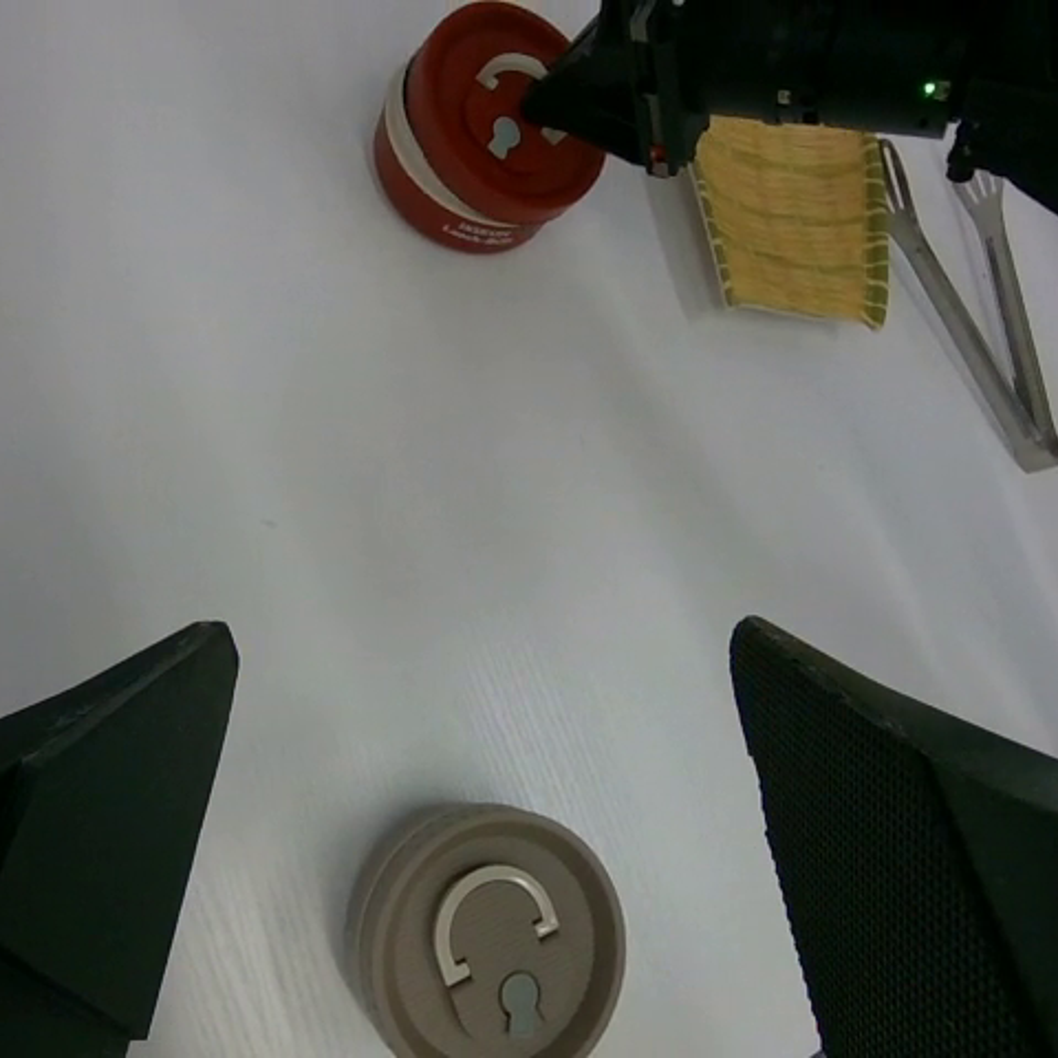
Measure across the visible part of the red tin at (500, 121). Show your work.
Physical size: about 12.8 cm
Edge pixels: (412, 225), (567, 44)
Apparent size = sqrt((567 - 412)^2 + (225 - 44)^2) = 238 px
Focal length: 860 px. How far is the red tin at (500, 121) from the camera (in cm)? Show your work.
Depth = focal length * physical size / apparent size = 860 * 12.8 / 238 = 46.3 cm
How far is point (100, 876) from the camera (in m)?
0.099
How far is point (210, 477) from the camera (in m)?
0.425
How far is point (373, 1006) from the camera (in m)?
0.341
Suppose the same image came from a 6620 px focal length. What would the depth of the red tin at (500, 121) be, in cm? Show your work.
Depth = focal length * physical size / apparent size = 6620 * 12.8 / 238 = 356.0 cm
